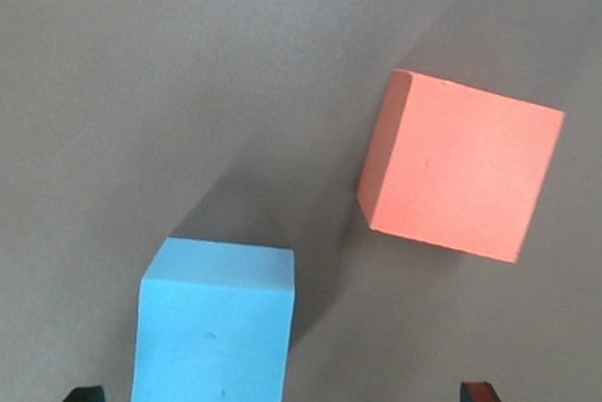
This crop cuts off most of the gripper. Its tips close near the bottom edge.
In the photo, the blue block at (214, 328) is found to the left of the gripper.
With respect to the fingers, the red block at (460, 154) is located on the right.
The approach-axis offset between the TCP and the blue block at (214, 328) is 73 millimetres.
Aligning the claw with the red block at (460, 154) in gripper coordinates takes 63 millimetres right and 60 millimetres up.
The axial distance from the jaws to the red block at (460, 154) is 70 millimetres.
